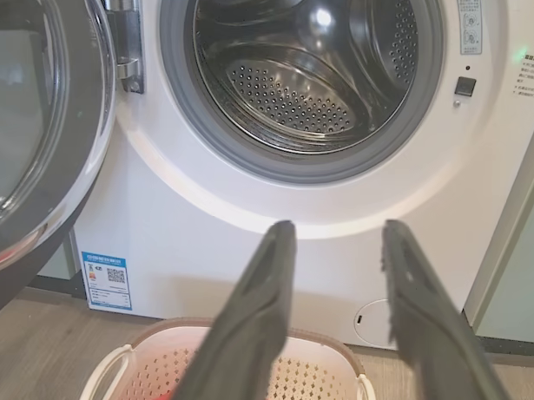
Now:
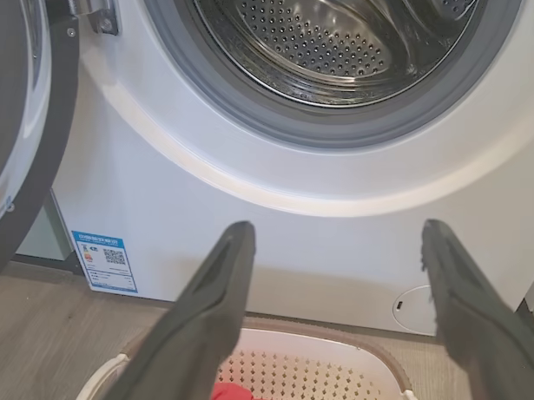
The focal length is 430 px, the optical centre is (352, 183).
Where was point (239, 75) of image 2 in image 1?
[233, 125]
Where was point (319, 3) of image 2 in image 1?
[296, 73]
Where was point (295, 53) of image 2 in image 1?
[275, 112]
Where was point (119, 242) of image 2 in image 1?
[122, 262]
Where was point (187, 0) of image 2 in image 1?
[199, 70]
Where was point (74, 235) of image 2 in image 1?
[83, 256]
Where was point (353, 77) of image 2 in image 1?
[324, 133]
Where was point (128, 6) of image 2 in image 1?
[153, 72]
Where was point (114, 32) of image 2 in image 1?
[140, 91]
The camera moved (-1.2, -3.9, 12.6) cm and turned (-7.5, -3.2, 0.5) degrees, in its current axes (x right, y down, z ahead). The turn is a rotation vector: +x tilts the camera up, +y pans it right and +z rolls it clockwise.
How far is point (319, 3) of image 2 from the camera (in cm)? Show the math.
Same point in image 1: (296, 73)
Lens distortion: small
Corrected for the turn = (296, 73) rotated by (7.5, 3.2, -0.5) degrees = (317, 12)
Disparity in y = 12 - 3 = 9 px, too small to triangulate
Depth by eye ≈ 37.6 cm
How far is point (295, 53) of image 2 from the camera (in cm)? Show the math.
Same point in image 1: (275, 112)
Lens distortion: small
Corrected for the turn = (275, 112) rotated by (7.5, 3.2, -0.5) degrees = (297, 54)
Disparity in x = 297 - 295 = 2 px, too small to triangulate
Depth by eye ≈ 40.4 cm
